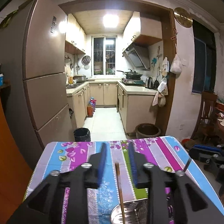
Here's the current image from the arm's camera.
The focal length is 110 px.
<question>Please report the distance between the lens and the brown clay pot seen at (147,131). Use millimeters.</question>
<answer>Around 1596 mm.</answer>
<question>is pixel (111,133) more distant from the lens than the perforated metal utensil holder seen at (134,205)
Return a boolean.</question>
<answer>True</answer>
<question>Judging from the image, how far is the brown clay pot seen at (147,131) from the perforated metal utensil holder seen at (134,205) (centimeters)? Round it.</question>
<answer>Around 152 cm.</answer>
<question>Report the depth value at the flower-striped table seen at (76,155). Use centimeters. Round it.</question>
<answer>Around 46 cm.</answer>
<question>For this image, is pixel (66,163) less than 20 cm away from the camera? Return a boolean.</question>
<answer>False</answer>
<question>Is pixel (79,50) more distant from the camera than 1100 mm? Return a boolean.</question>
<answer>True</answer>
